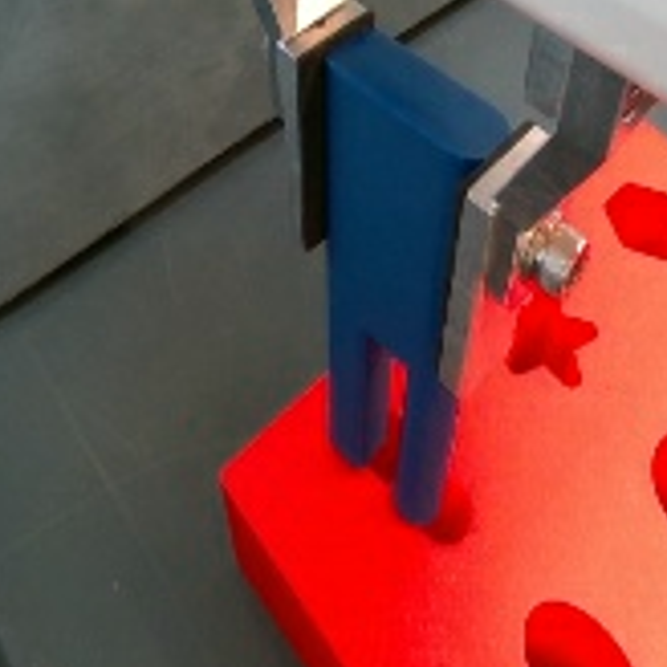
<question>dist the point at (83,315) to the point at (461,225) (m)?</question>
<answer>0.234 meters</answer>
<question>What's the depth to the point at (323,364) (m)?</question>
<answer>0.286 meters</answer>
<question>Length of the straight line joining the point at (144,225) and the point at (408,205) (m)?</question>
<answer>0.231 meters</answer>
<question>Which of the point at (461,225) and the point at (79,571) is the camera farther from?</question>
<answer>the point at (79,571)</answer>
